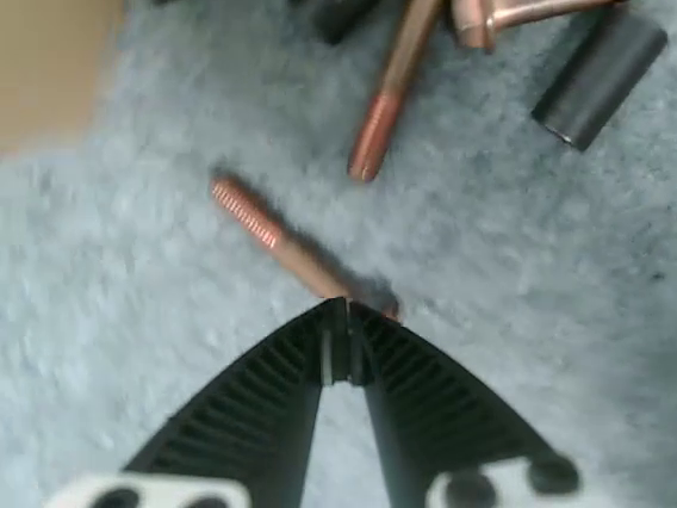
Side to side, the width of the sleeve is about 0.7in.
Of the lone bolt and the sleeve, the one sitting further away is the lone bolt.
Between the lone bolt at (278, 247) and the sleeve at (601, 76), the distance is 4.1in.
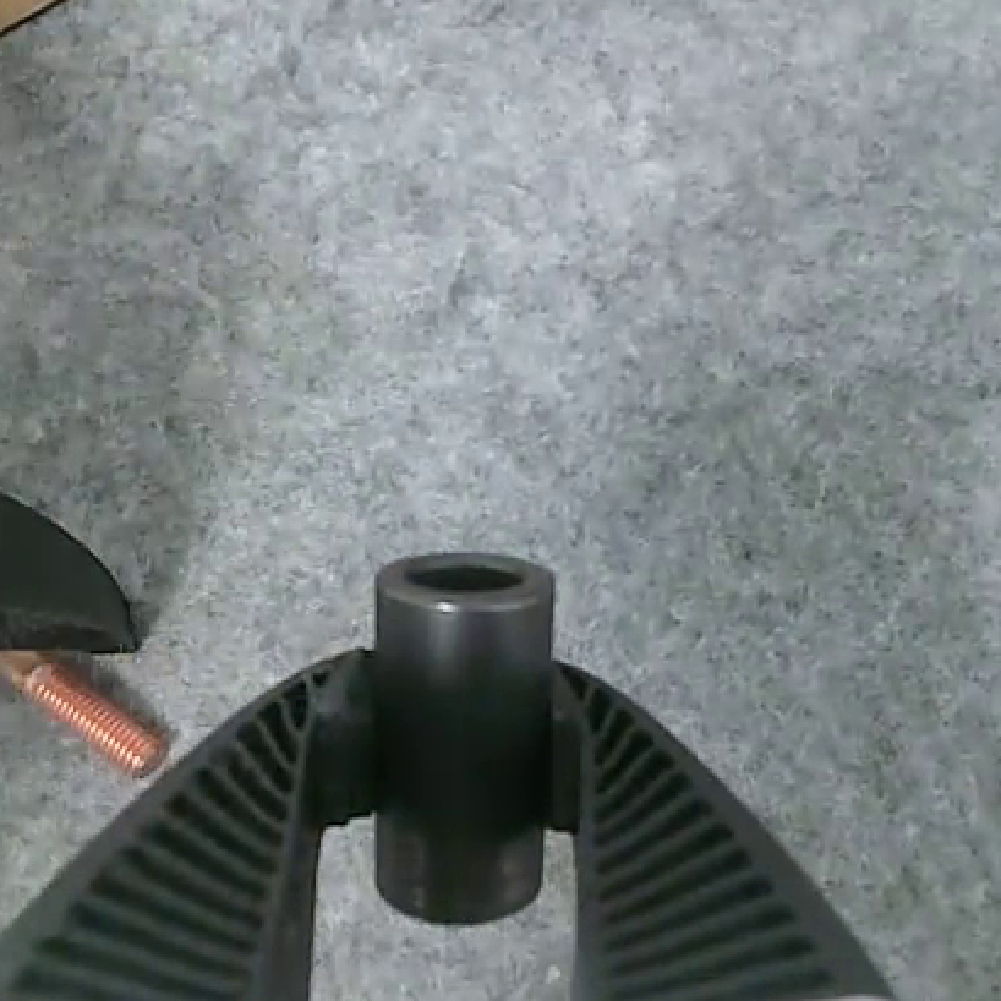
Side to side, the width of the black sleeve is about 0.8in.
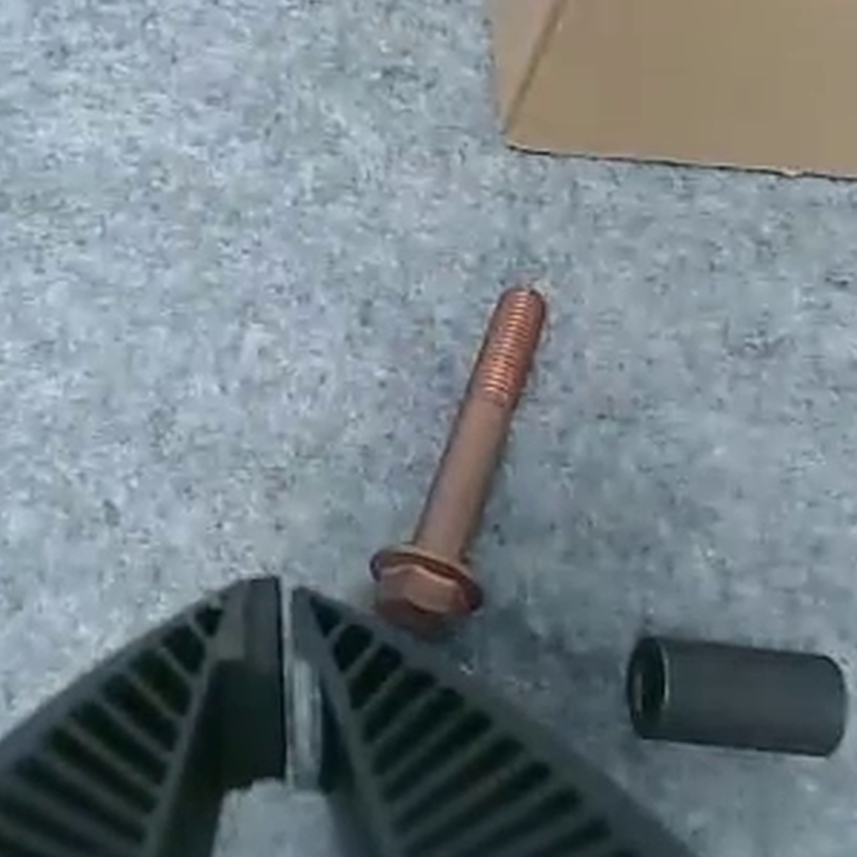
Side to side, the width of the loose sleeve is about 0.7in.
